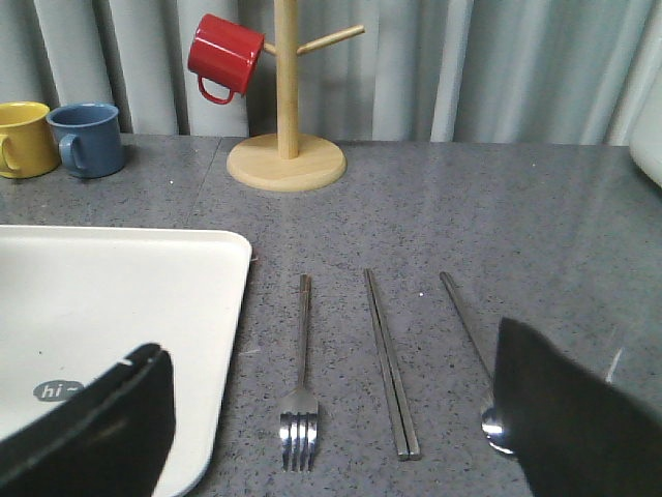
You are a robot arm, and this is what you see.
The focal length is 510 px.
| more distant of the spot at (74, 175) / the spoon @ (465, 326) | The spot at (74, 175). |
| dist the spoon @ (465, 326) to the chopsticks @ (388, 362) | 78 mm. |
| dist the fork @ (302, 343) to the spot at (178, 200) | 258 mm. |
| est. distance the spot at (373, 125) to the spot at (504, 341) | 630 mm. |
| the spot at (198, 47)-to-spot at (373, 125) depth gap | 165 mm. |
